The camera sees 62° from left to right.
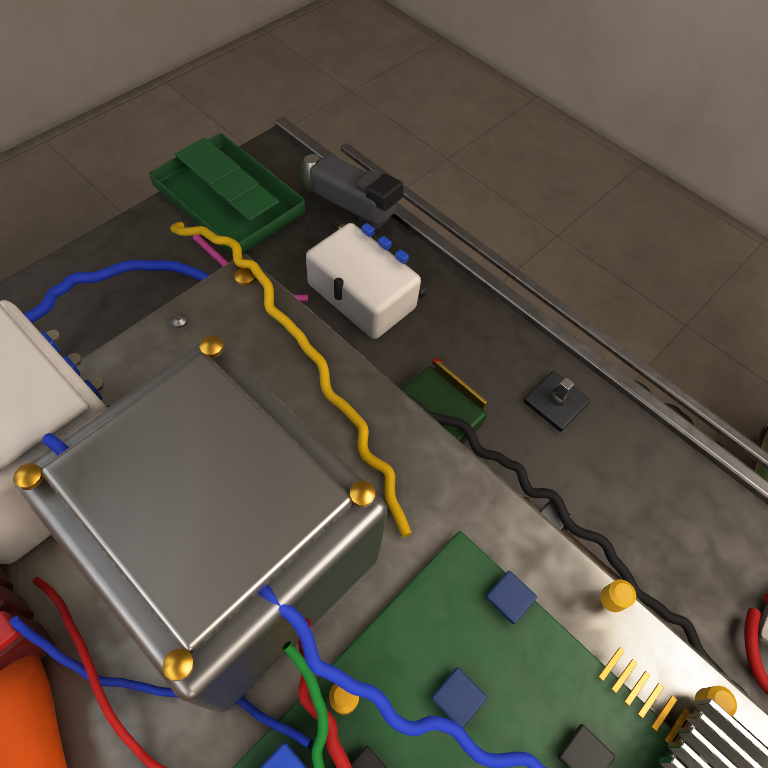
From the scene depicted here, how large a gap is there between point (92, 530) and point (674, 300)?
91.97 inches

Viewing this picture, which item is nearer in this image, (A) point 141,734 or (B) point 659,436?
(A) point 141,734

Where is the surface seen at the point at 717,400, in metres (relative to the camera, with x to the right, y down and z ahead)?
(1.167, 0.058, 2.237)

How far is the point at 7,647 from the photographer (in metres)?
0.725

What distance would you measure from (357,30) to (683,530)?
2.943 metres

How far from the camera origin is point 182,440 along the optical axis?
2.304ft

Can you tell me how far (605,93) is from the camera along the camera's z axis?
2775 mm

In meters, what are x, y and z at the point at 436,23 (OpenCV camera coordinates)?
(0.263, -1.803, 3.198)

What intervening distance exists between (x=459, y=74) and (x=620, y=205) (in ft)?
3.419

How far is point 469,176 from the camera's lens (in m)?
2.724

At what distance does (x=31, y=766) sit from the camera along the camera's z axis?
69.6 centimetres

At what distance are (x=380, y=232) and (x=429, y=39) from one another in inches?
85.36

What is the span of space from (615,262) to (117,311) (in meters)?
1.914

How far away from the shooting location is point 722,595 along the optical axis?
3.755ft

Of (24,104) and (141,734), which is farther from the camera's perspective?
(24,104)

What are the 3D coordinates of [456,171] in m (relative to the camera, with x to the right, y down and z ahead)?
(0.310, -0.909, 2.735)

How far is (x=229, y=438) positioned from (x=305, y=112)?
2.515 m

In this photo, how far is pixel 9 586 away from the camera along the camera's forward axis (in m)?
0.829

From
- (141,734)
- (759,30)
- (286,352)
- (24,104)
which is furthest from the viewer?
(24,104)

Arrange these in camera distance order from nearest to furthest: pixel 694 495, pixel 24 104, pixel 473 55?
pixel 694 495 < pixel 24 104 < pixel 473 55

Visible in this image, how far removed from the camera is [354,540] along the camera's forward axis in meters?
0.685

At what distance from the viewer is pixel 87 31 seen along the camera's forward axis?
2563 millimetres

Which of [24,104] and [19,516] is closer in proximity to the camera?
[19,516]
